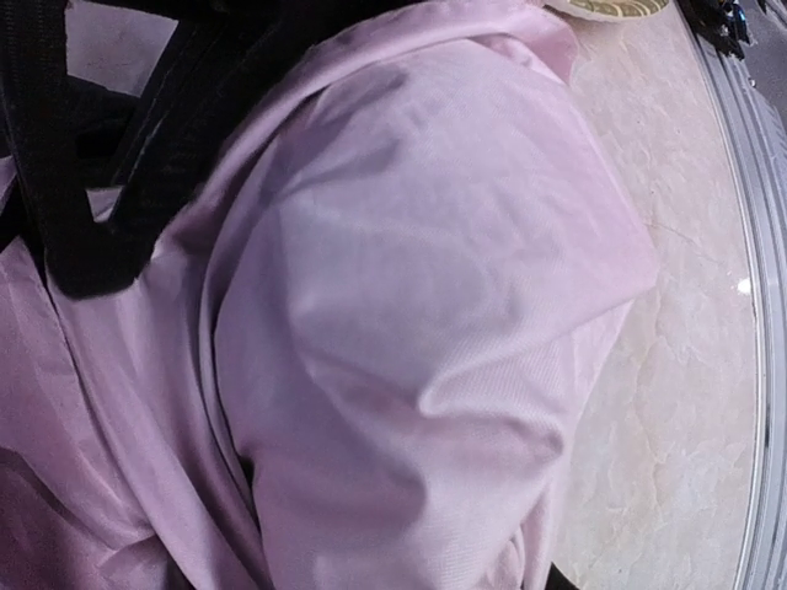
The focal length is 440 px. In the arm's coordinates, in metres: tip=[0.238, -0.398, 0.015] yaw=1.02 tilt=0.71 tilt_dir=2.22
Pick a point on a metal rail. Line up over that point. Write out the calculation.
Metal rail: at (769, 246)
Where the gripper would land: (386, 498)
Offset right in the image ~ 0.240 m
Offset up in the image ~ 0.092 m
Image right, in the arm's axes = (cos(yaw), sin(yaw)) = (cos(1.02), sin(1.02)) = (0.523, 0.852)
Image up, in the arm's axes = (-sin(yaw), cos(yaw)) = (-0.852, 0.523)
Move = offset right * image right + offset up * image up = 0.240 * (0.523, 0.852) + 0.092 * (-0.852, 0.523) = (0.047, 0.253) m
Target = tip + move = (0.238, -0.398) + (0.047, 0.253) = (0.285, -0.145) m
Length of the move = sqrt(0.047**2 + 0.253**2) = 0.257 m
Lined up to begin with (within 0.02 m)? 0.257 >= 0.02, so no
